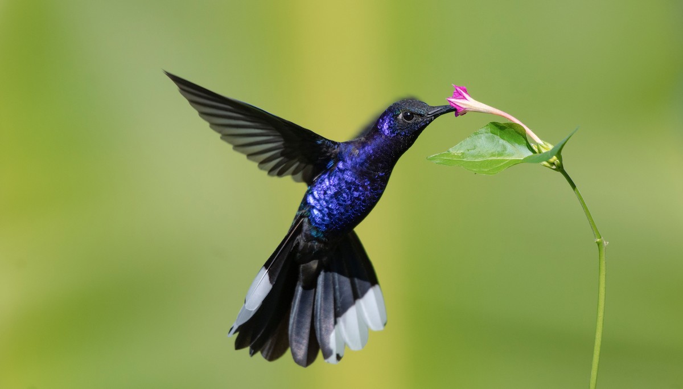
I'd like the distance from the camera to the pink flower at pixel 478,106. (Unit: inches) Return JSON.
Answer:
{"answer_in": 12.7}
